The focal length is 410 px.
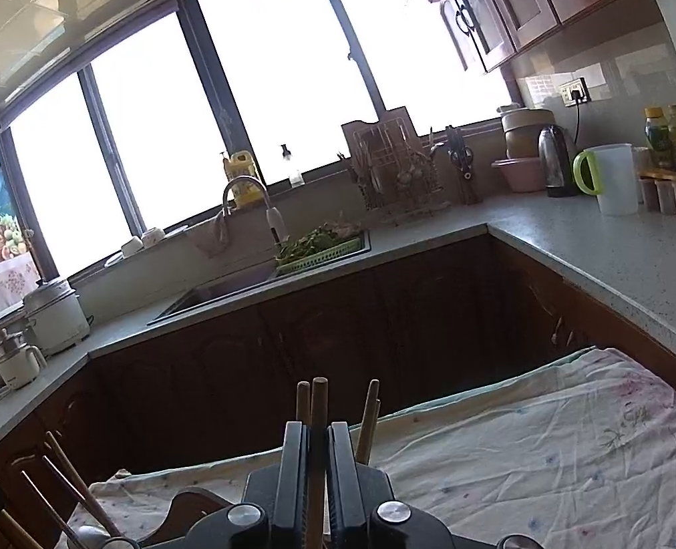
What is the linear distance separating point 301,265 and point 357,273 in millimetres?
210

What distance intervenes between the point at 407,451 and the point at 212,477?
250 mm

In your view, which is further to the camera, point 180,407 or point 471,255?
point 180,407

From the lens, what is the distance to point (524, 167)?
51.65 inches

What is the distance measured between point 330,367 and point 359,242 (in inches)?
16.78

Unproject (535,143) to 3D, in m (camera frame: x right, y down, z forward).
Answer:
(0.681, -0.470, 1.262)

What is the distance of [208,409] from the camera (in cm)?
132.0

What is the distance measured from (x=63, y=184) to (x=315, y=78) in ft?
4.80

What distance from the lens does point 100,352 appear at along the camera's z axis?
1284 millimetres

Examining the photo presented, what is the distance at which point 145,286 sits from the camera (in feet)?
5.94

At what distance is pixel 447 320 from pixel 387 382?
274 mm

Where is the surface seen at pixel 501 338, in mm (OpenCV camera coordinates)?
(511, 188, 1197)

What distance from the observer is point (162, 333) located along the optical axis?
1253mm

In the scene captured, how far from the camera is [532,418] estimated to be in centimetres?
38.9

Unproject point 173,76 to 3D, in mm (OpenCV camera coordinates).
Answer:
(-789, -1012, 1764)

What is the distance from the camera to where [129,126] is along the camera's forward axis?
6.018 feet

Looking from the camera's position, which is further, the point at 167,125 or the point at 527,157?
the point at 167,125

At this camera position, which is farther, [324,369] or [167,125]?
[167,125]

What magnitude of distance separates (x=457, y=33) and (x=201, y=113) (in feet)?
3.97

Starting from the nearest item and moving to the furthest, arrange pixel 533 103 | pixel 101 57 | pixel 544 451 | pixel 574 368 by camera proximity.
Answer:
pixel 544 451, pixel 574 368, pixel 533 103, pixel 101 57

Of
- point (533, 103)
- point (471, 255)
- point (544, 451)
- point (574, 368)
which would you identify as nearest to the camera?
point (544, 451)

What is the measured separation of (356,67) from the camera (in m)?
1.72

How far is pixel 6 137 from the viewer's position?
5.810ft
